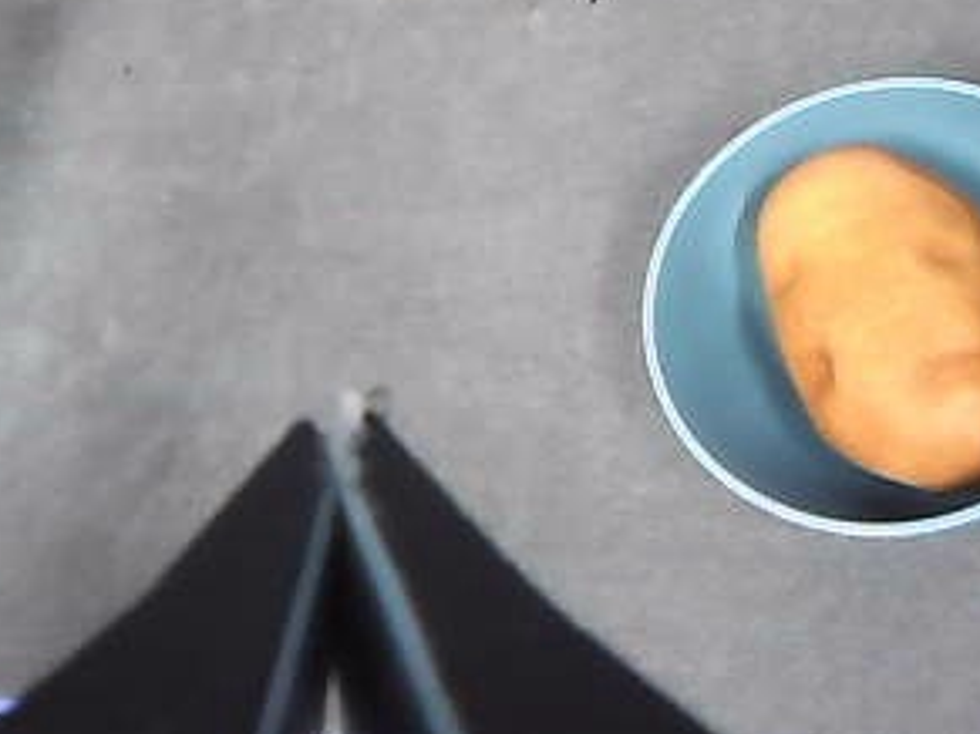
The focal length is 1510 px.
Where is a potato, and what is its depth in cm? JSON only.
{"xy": [904, 331], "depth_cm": 36.4}
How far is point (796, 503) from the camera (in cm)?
37.4
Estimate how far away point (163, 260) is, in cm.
59.1
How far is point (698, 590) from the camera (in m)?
0.429
